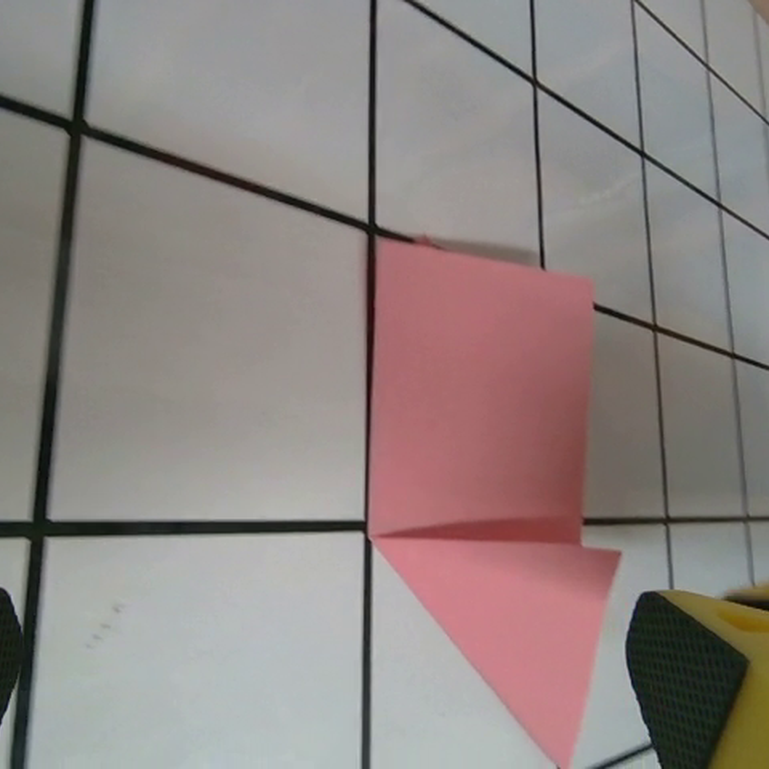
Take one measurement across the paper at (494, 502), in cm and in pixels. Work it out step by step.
Actual size ≈ 16.3 cm
Opposite edges: (494, 261), (494, 689)
Size in pixels = 689 - 261 = 428 px
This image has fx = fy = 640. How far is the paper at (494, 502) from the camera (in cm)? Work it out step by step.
Distance = focal length × actual size / size in pixels = 640 × 16.3 / 428 = 24.4 cm
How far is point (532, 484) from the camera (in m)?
0.255
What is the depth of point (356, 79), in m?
0.223
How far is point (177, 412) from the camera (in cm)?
16.8
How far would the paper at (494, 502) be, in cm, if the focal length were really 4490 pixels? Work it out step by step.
Distance = focal length × actual size / size in pixels = 4490 × 16.3 / 428 = 171.0 cm
